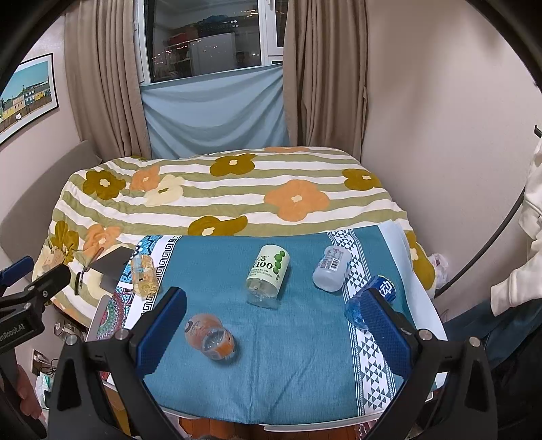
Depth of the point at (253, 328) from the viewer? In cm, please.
Around 34.3 centimeters.
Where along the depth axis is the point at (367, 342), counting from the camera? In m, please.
Roughly 0.307 meters.
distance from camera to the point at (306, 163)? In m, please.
Approximately 1.121 meters.
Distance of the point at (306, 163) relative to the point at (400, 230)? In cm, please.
Looks like 77.5 centimeters.
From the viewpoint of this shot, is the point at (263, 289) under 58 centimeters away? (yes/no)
Yes.
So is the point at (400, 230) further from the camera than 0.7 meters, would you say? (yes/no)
No.
